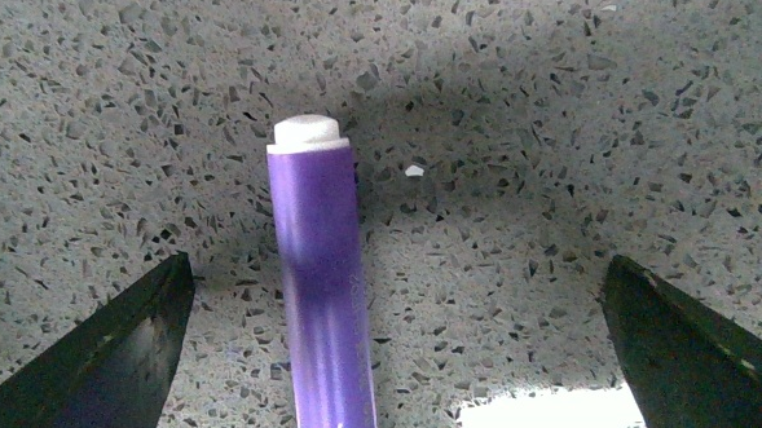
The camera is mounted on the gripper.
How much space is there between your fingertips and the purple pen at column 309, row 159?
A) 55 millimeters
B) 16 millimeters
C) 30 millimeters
C
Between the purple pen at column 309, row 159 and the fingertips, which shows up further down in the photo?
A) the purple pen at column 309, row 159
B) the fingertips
B
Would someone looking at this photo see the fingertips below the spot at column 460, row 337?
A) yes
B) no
B
